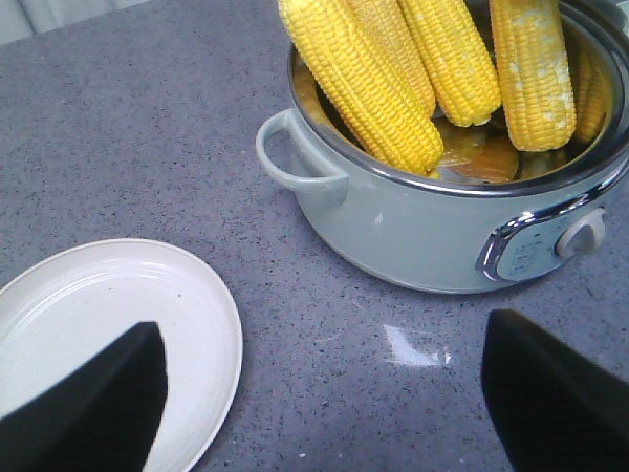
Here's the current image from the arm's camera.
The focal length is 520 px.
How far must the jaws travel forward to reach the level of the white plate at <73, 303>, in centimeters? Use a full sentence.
The approach-axis offset between the TCP and the white plate at <73, 303> is 24.5 cm.
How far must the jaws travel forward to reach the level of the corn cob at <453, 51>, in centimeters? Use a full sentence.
The approach-axis offset between the TCP and the corn cob at <453, 51> is 31.5 cm.
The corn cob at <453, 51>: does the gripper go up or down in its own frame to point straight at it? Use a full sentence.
In the gripper frame, pointing straight at the corn cob at <453, 51> requires the gripper to move up.
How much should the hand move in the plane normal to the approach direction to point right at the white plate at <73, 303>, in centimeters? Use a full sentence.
In the gripper's own frame, pointing the fingers straight at the white plate at <73, 303> calls for a shift of 18.6 cm to the left and 13.3 cm down.
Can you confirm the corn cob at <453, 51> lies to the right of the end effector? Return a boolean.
True
